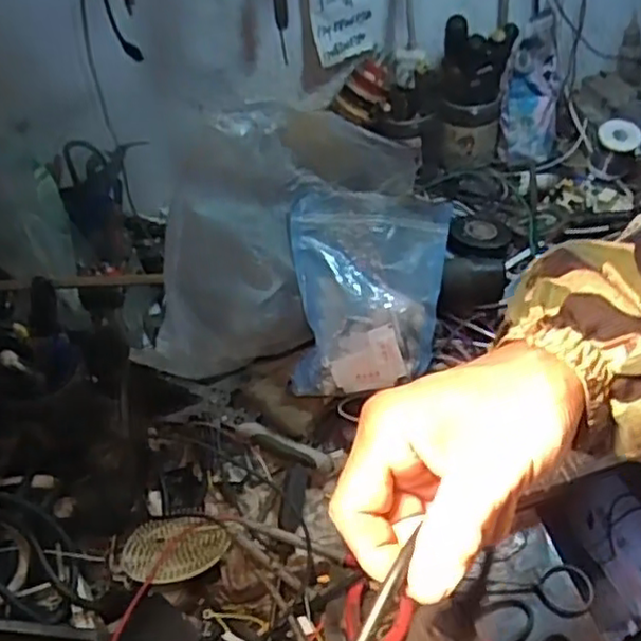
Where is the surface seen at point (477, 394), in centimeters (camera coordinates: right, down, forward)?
(6.5, 3.1, 30.3)

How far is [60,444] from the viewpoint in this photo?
749 millimetres

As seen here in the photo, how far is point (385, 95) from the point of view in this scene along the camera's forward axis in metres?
0.987

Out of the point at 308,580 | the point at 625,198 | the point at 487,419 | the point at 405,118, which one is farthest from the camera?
the point at 405,118

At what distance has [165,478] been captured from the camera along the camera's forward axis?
0.722 metres

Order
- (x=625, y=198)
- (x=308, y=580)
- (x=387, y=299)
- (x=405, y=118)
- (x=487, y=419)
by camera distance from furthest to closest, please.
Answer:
(x=405, y=118) → (x=625, y=198) → (x=387, y=299) → (x=308, y=580) → (x=487, y=419)

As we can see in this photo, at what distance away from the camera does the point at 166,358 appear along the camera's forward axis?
2.198 ft

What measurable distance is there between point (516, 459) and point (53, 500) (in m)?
0.544

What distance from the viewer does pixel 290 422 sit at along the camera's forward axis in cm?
69.1

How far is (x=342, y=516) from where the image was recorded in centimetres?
29.3

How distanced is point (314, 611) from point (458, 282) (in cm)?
36.7

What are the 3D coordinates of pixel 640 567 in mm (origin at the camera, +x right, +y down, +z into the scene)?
(566, 436, 1249)

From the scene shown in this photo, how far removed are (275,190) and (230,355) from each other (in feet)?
0.518

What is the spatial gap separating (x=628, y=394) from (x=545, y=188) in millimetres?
673

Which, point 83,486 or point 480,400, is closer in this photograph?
point 480,400

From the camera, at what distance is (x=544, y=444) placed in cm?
28.5

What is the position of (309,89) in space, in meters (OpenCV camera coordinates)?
(-0.014, -0.309, 1.024)

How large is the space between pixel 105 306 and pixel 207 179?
24.7 centimetres

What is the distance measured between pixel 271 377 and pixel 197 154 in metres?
0.235

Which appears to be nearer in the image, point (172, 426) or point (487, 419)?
point (487, 419)

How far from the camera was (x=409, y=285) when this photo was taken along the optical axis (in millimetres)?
712

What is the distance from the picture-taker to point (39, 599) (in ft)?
1.987

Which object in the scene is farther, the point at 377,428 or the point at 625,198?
the point at 625,198
